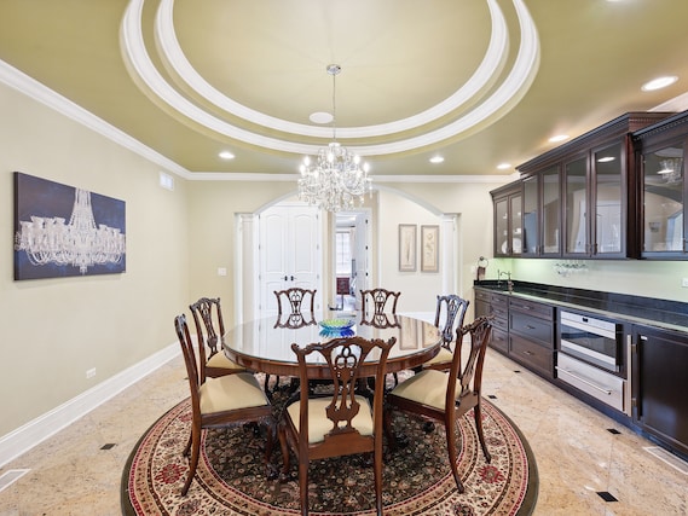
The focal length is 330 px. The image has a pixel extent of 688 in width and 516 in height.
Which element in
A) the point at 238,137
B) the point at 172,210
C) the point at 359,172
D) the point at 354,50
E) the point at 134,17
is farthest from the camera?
the point at 172,210

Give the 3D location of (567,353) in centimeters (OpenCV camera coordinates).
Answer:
(222, 94, 327)

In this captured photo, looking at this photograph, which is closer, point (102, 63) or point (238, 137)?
point (102, 63)

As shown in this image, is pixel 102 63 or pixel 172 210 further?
pixel 172 210

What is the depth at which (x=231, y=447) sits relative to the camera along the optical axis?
2417mm

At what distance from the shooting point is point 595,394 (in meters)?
2.89

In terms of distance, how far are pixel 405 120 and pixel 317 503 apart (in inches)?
145

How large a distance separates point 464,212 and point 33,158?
5.10 m

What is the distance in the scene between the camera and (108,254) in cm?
330

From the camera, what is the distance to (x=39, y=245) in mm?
2554

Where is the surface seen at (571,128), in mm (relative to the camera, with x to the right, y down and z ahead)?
(2353, -1339, 3412)

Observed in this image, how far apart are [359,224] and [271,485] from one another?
7.31 m

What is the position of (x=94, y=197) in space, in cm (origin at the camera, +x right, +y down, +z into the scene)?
(-232, -56, 312)

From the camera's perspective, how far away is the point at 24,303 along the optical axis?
8.11 ft

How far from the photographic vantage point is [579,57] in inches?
86.0

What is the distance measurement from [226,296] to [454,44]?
4.33 meters

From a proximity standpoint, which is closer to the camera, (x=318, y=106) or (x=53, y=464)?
(x=53, y=464)

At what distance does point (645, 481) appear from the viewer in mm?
2020

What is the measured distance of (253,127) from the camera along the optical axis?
150 inches

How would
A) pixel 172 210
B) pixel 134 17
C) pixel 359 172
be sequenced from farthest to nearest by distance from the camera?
pixel 172 210, pixel 359 172, pixel 134 17

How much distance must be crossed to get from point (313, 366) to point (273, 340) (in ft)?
2.25

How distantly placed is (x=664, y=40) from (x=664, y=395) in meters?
2.34

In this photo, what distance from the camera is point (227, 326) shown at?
5.16 metres
